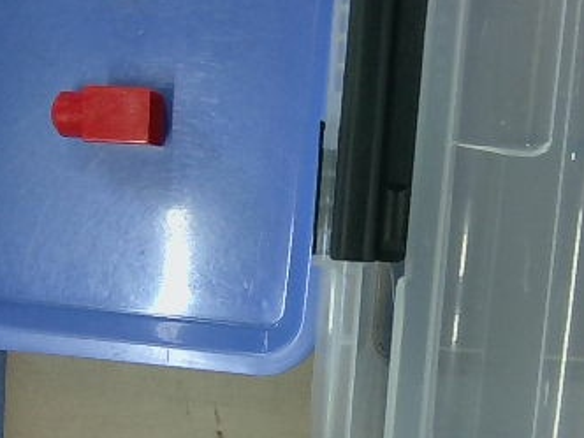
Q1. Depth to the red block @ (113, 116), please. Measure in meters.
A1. 0.472 m

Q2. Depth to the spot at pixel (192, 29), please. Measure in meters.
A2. 0.496 m

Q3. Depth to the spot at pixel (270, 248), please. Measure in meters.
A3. 0.499 m

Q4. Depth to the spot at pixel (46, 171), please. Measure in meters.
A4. 0.507 m

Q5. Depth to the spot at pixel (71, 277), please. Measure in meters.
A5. 0.510 m

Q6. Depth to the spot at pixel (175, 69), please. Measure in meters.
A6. 0.498 m

